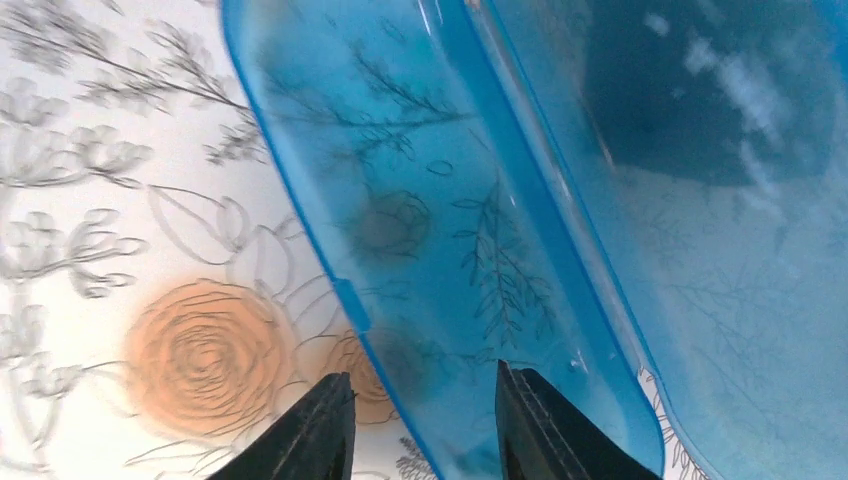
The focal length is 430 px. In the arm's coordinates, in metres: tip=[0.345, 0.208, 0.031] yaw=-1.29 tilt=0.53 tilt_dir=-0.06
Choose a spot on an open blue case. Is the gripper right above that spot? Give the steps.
Open blue case: at (450, 200)
Going straight down, the gripper lands at: (420, 374)
Gap right in the image ≈ 0.008 m
Gap up in the image ≈ 0.047 m
Image right, in the arm's axes = (cos(yaw), sin(yaw)) = (cos(-1.29), sin(-1.29)) = (0.277, -0.961)
Image up, in the arm's axes = (-sin(yaw), cos(yaw)) = (0.961, 0.277)
Move = gap right * image right + gap up * image up = 0.008 * (0.277, -0.961) + 0.047 * (0.961, 0.277) = (0.047, 0.005) m
Goal = tip + move = (0.345, 0.208) + (0.047, 0.005) = (0.392, 0.213) m
Distance to move = sqrt(0.047^2 + 0.005^2) = 0.047 m
Lined up (within 0.02 m)? 0.047 >= 0.02, so no
